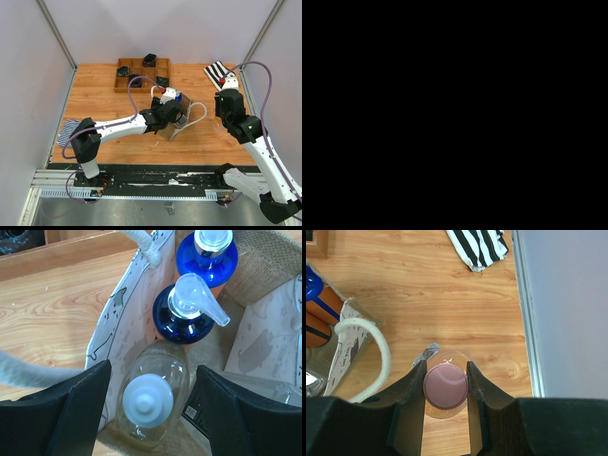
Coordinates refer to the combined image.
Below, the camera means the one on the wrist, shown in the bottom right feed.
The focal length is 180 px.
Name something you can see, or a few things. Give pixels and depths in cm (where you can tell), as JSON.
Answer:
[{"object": "wood-grain worktop", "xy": [424, 291], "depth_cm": 44.0}, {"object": "soft white rope handle", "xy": [386, 356]}, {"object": "pink-capped bottle", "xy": [446, 385], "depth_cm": 11.8}]

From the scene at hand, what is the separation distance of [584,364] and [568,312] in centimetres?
12.3

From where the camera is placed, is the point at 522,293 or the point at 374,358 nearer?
the point at 374,358

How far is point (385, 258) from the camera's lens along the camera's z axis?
433 millimetres

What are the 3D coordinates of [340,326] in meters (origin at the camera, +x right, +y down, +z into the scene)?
(-0.149, -0.020, 0.235)

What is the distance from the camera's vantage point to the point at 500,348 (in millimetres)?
459

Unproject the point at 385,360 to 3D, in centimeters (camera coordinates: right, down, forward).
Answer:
(-7.7, 2.0, 20.1)

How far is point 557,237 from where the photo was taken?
44.9 cm

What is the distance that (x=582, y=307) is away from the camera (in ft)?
1.286

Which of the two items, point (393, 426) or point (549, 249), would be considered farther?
point (549, 249)

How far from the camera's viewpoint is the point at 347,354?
30.5 cm

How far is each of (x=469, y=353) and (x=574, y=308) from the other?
0.854 ft

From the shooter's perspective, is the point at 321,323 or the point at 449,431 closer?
the point at 321,323

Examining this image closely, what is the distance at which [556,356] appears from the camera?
46.8 centimetres

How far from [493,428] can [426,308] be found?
1.316 feet

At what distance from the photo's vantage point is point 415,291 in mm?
435

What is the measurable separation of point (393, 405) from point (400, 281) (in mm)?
418

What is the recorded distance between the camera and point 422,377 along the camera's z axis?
11.3cm
